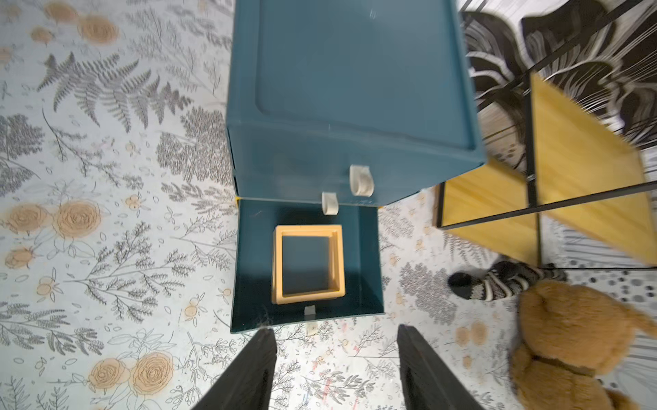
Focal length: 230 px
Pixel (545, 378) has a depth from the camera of 0.394m.
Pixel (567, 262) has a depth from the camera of 0.549m.
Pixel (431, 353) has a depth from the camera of 0.075m.
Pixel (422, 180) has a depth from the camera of 0.214m.
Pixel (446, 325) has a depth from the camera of 0.395m.
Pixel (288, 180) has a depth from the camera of 0.201m.
